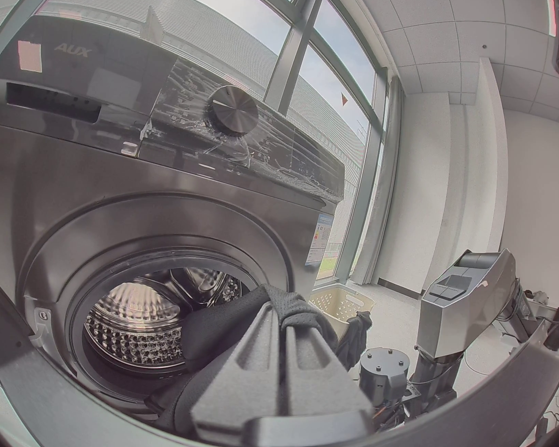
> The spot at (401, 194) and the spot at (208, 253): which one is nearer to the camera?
Measured from the camera, the closer of the spot at (401, 194) and the spot at (208, 253) is the spot at (208, 253).
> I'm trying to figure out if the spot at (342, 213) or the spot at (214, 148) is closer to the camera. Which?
Of the spot at (342, 213) and the spot at (214, 148), the one in front from the camera's view is the spot at (214, 148).
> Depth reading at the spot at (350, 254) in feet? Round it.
The spot at (350, 254) has a depth from the camera of 6 ft.
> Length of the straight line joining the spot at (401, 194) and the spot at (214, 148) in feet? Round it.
The segment joining the spot at (401, 194) and the spot at (214, 148) has a length of 8 ft.
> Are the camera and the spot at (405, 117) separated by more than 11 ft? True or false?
False
